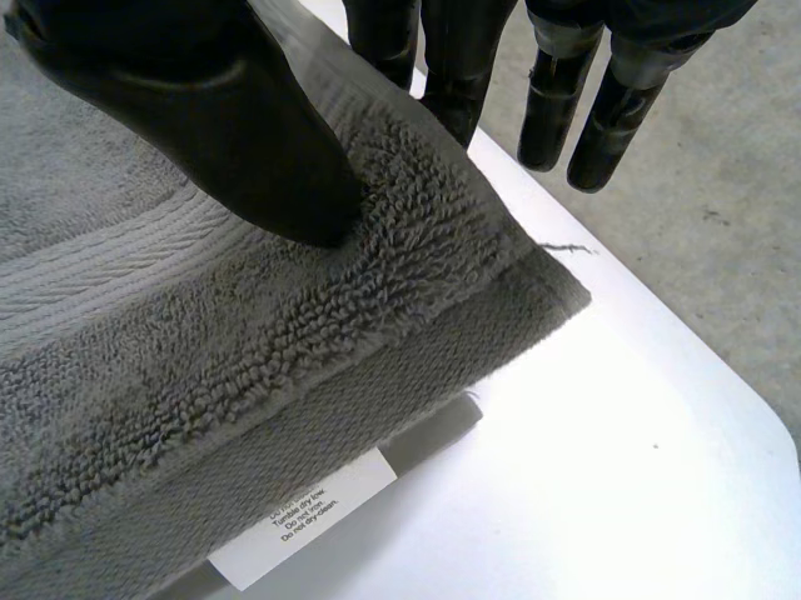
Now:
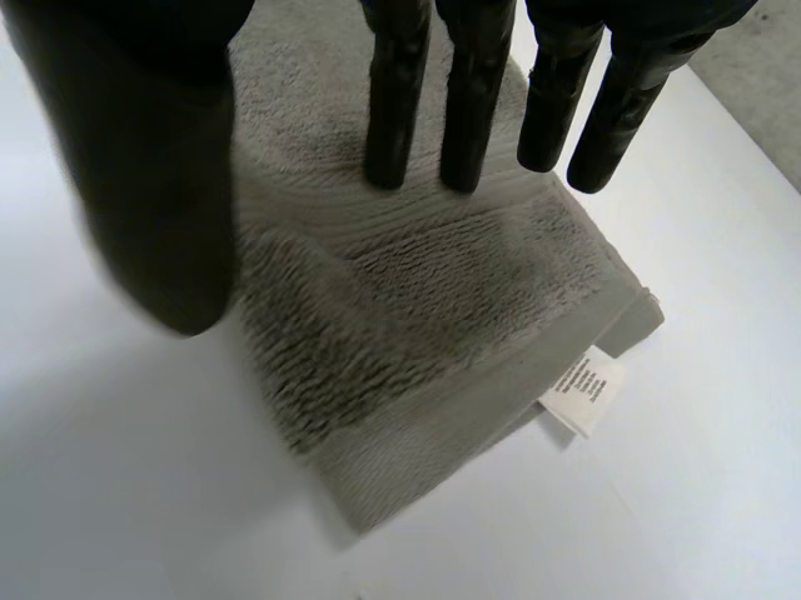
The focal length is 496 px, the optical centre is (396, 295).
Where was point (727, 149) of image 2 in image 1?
[552, 233]
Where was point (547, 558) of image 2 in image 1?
out of view
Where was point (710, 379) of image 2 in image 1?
[526, 488]
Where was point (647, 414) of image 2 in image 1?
[456, 549]
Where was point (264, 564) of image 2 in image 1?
out of view
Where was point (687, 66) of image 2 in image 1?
[513, 160]
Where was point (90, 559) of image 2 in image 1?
out of view
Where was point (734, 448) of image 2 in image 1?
[551, 559]
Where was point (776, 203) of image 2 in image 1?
[600, 277]
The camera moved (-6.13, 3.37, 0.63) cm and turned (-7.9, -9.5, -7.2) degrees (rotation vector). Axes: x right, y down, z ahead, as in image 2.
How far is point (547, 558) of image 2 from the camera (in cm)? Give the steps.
In image 1: out of view, so can't triangulate
Estimated depth: about 16.6 cm
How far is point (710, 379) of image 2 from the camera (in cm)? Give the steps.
In image 1: (526, 488)
Lens distortion: small
Without the rotation = (526, 488) rotated by (7.9, 9.5, 7.2) degrees = (588, 441)
Parallax in x = 588 - 710 = -122 px
Pixels from centre = 588 - 396 = 192 px
Depth = (focal length * move right - pixels from centre * move ahead) / parallax = (496 * (-6.13) - 192 * 0.63) / (-122) = (-3040.48 - 120.96) / (-122) = -3161.44 / (-122) = 25.9 cm
